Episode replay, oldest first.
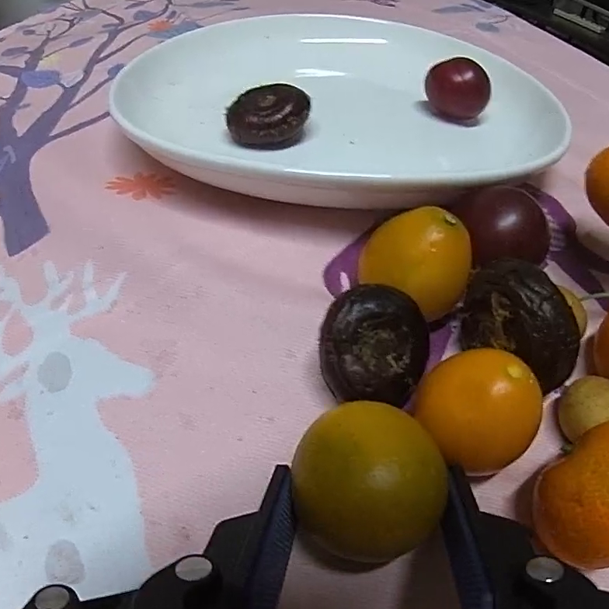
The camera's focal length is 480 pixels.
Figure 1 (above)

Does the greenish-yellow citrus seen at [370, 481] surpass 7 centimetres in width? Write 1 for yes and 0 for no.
0
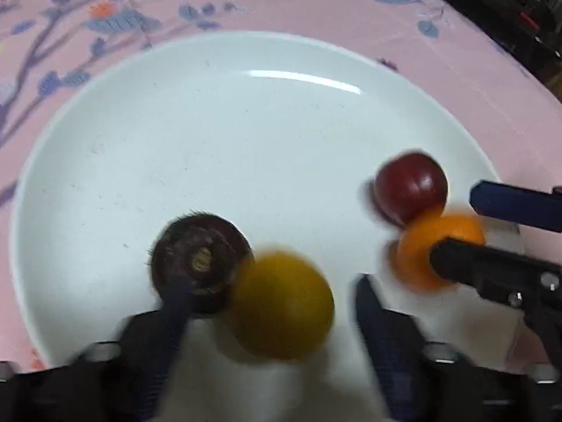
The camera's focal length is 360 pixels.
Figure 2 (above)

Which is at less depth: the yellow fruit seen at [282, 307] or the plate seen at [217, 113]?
The yellow fruit.
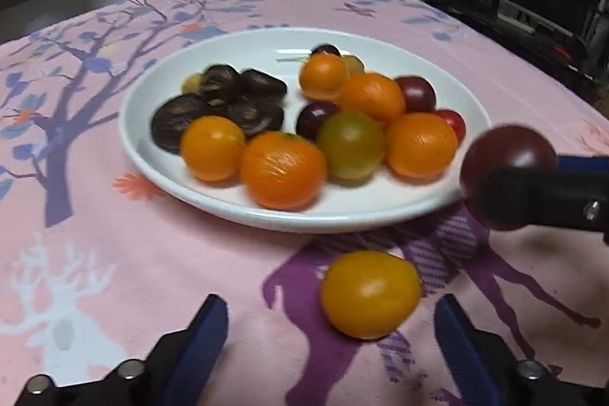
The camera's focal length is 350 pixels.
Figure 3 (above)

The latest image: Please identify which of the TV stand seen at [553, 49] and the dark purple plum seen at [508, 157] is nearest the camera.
The dark purple plum.
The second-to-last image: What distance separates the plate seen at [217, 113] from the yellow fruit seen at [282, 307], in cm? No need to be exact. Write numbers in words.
Thirteen centimetres.
